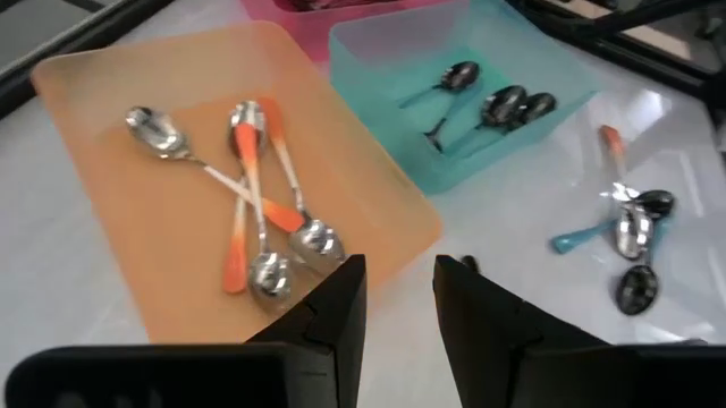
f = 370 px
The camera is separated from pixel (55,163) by 11.0 inches.
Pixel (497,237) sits 13.5 inches from the camera.
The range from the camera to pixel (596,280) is 13.5 inches.
